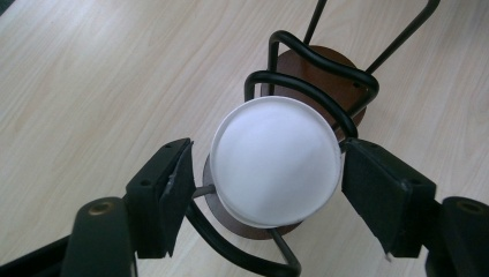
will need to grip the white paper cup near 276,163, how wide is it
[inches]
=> That'd be about 2.0 in.
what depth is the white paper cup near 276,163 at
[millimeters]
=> Depth: 112 mm.
